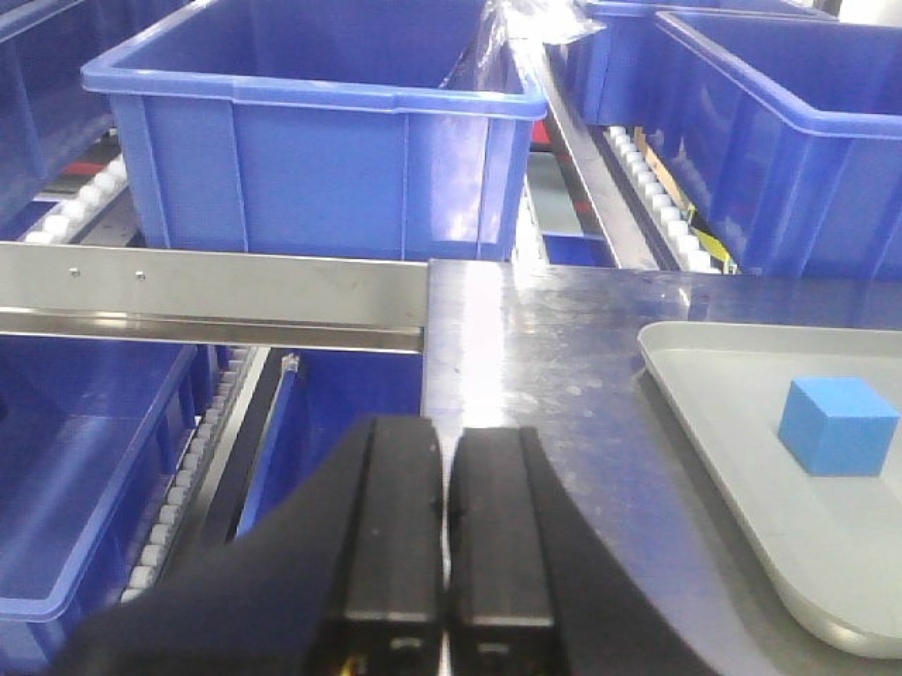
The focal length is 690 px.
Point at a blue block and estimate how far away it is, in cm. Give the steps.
Pixel: (837, 426)
Endpoints: (838, 378), (838, 475)
Span in the image = 475 - 378 = 97 px
Actual span ≈ 4.8 cm
Distance = focal length × actual span / span in the image = 690 × 4.8 / 97 = 34.1 cm
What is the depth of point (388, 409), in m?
1.251
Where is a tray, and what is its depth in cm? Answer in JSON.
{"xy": [825, 534], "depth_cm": 30.1}
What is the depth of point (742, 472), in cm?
33.7
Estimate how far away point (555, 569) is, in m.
0.080
